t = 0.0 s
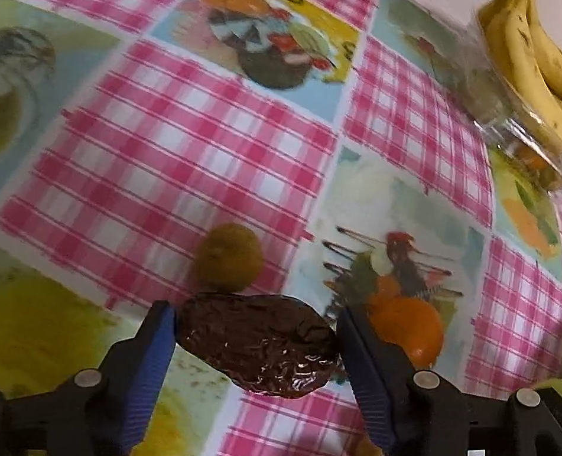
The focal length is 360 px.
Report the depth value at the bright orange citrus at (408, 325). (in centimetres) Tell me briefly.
About 13.8 cm from the camera.

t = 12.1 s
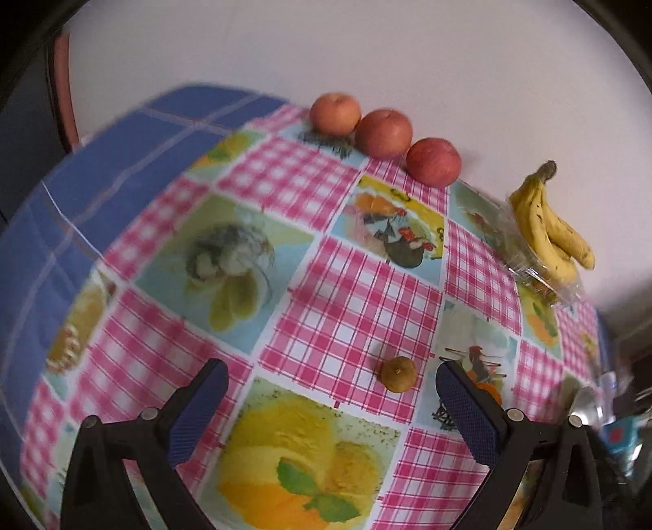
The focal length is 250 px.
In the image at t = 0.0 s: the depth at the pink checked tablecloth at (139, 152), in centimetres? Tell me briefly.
Depth: 14.9 cm.

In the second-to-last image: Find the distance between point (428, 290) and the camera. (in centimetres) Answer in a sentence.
The depth is 18.3 cm.

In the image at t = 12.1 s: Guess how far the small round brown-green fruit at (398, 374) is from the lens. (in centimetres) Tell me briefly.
About 15.7 cm.

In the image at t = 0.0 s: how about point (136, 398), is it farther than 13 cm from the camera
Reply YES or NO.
NO

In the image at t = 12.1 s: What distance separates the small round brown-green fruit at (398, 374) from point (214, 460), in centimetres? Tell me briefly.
Close to 13.7 cm.

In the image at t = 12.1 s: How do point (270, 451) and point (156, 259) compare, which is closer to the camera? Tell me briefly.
Point (270, 451), it seems.

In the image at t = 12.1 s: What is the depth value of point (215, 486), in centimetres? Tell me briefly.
Roughly 11.0 cm.

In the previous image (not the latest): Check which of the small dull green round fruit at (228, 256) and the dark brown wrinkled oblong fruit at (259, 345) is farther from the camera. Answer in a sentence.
The small dull green round fruit lies farther out.

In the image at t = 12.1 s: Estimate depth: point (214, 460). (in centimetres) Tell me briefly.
11.9 cm or so.

